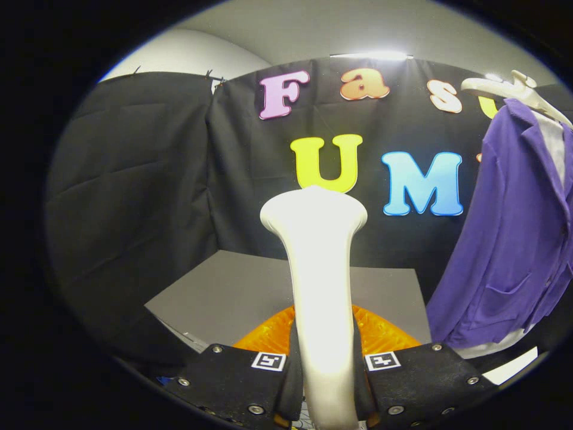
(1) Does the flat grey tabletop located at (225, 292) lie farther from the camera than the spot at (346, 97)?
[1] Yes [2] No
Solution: [2] No
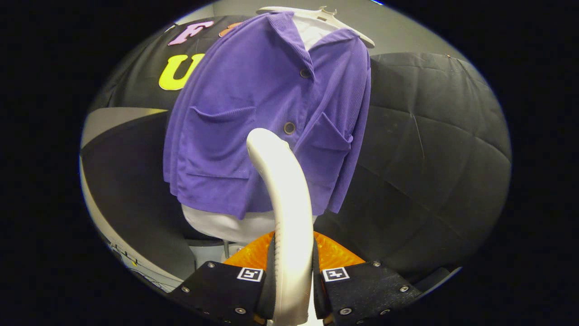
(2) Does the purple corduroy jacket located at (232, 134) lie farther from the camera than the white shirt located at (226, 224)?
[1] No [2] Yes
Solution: [1] No
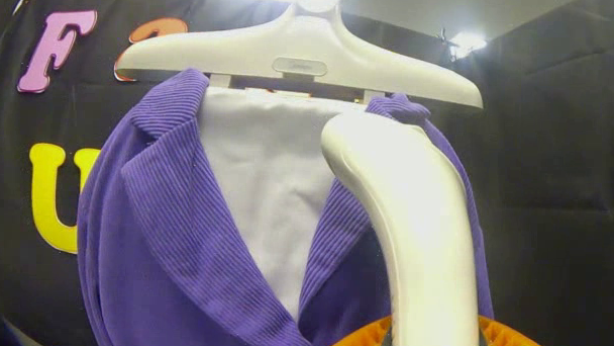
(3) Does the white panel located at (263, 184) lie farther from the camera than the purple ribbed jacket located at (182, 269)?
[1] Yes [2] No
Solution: [1] Yes
